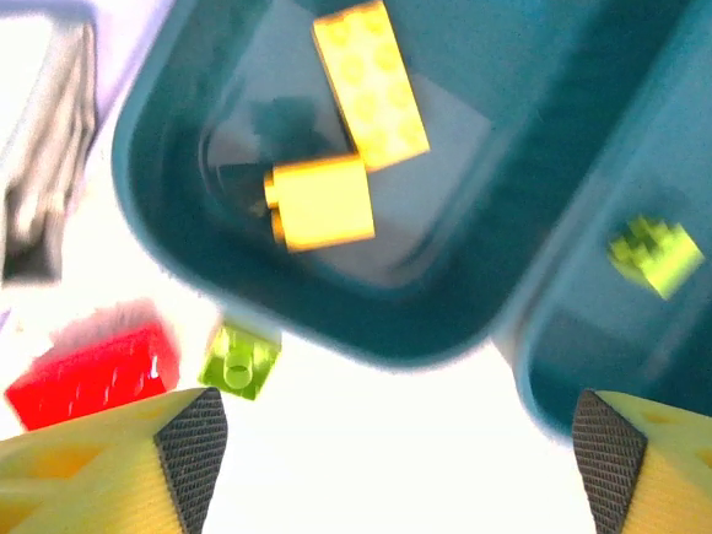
<question>True or false: from the camera, it is false that the green brick @ (241,359) is right of the yellow lego @ (356,39)? Format: JSON</question>
<answer>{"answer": "true"}</answer>
<question>Turned a quarter turn counterclockwise, would the yellow lego @ (356,39) sit above the green brick @ (241,359) in the picture? Format: JSON</question>
<answer>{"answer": "yes"}</answer>
